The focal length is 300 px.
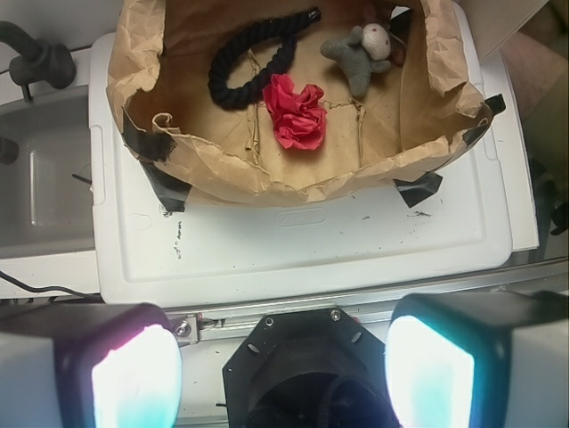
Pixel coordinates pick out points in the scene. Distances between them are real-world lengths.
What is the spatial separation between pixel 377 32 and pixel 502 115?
6.65 inches

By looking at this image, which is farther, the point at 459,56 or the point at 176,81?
the point at 176,81

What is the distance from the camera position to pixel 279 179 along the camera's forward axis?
0.29m

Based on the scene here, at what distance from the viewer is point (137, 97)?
0.18 m

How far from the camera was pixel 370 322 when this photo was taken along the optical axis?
0.906ft

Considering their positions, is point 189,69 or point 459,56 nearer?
point 459,56

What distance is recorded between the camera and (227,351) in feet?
0.92

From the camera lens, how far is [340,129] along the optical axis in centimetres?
29.2

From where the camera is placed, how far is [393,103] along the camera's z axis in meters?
0.29

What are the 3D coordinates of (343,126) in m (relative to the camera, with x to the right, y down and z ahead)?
(0.073, -0.092, 0.292)

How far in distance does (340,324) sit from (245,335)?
0.09 metres

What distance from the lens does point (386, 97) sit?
0.29 meters

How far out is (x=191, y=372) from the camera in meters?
0.28

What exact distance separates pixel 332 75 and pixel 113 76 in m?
0.21

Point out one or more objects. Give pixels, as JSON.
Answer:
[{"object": "white lid", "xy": [303, 242]}, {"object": "gray animal", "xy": [361, 55]}, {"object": "metal rail", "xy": [356, 299]}]

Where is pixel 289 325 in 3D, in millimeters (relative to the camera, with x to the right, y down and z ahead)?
(16, 95, 261)
